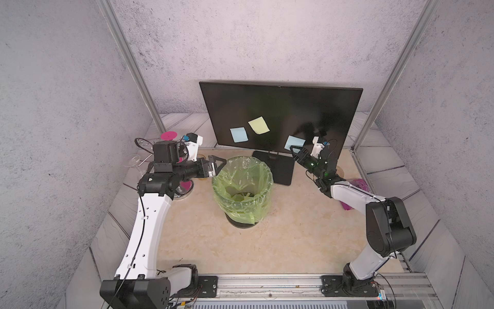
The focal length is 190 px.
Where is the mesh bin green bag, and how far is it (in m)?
(242, 185), 0.892 m
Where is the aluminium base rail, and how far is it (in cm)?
(421, 285), 75.8 cm
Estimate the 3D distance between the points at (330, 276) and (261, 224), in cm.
34.2
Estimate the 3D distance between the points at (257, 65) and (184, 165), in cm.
59.1
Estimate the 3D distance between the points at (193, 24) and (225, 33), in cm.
13.0
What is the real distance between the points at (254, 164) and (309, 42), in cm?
56.2
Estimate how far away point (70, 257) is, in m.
0.582
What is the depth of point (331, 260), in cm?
81.1
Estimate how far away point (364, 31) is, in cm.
79.0
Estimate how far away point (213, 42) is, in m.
0.822
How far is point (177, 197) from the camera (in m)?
1.016
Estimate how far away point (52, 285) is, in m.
0.529
